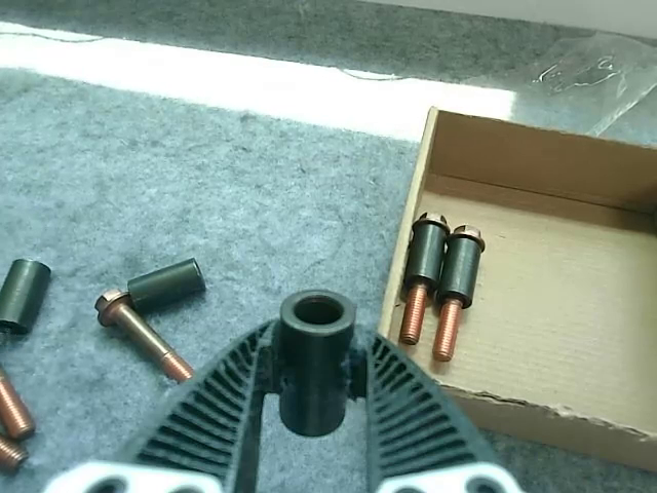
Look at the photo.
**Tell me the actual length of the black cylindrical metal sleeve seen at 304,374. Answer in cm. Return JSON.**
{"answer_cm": 3.8}

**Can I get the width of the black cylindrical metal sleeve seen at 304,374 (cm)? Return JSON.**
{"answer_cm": 1.7}

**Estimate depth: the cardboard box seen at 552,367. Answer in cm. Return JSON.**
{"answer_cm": 22.5}

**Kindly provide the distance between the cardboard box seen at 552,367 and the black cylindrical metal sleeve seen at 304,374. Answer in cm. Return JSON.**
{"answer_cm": 16.1}

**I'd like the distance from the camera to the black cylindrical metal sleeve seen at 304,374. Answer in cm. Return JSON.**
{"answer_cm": 11.3}

